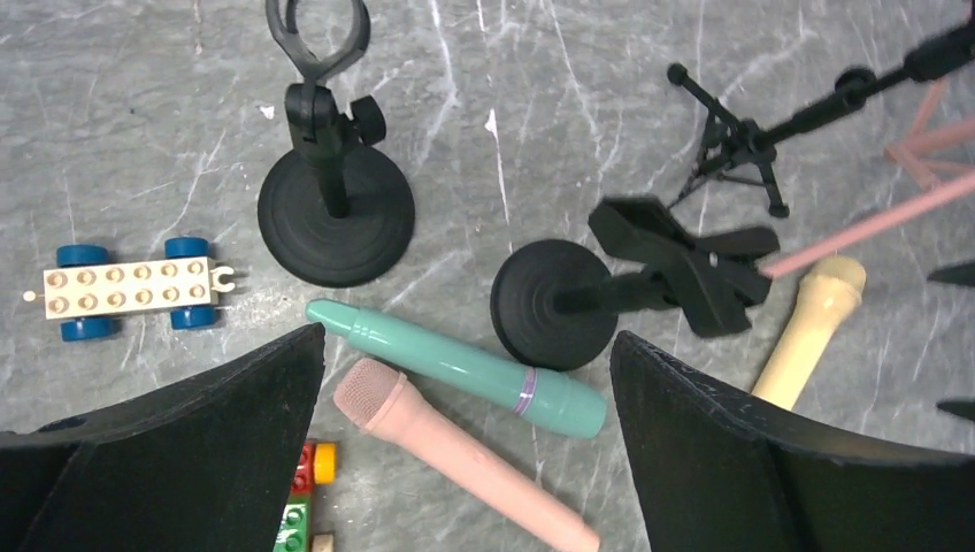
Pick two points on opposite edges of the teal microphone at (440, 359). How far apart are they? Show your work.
Actual size ≈ 23.4 cm
Edge pixels: (306, 311), (604, 419)
Apparent size = sqrt((604 - 306)^2 + (419 - 311)^2) = 317 px
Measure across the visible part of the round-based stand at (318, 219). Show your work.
Actual size ≈ 11.3 cm
Edge pixels: (259, 223), (414, 213)
Apparent size = sqrt((414 - 259)^2 + (223 - 213)^2) = 155 px
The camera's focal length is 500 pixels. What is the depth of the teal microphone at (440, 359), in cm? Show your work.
Distance from the camera = focal length * actual size / apparent size = 500 * 23.4 / 317 = 36.9 cm
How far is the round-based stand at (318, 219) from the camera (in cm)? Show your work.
Distance from the camera = focal length * actual size / apparent size = 500 * 11.3 / 155 = 36.5 cm
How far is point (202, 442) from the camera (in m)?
0.086
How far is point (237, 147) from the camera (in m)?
0.373
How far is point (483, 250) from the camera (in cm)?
40.9
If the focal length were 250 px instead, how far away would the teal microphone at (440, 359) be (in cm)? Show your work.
Distance from the camera = focal length * actual size / apparent size = 250 * 23.4 / 317 = 18.5 cm
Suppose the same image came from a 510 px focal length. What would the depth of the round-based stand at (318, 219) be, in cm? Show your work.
Distance from the camera = focal length * actual size / apparent size = 510 * 11.3 / 155 = 37.2 cm
